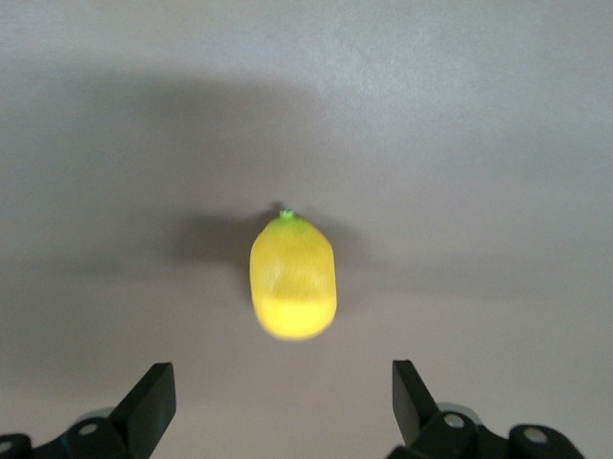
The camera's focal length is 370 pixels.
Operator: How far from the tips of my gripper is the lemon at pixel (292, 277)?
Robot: 6.8 cm.
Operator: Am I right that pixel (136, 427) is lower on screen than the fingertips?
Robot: Yes.
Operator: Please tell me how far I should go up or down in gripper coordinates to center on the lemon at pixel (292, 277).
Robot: 2.4 cm up.
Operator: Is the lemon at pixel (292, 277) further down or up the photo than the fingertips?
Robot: Up.
